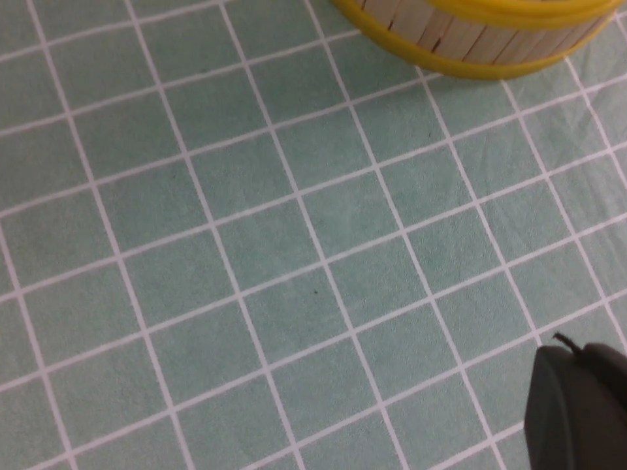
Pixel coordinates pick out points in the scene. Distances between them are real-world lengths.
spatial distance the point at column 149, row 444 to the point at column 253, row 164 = 15.1cm
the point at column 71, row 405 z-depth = 28.3cm
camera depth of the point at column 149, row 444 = 28.2cm
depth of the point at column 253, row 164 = 32.4cm
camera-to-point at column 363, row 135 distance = 33.7cm
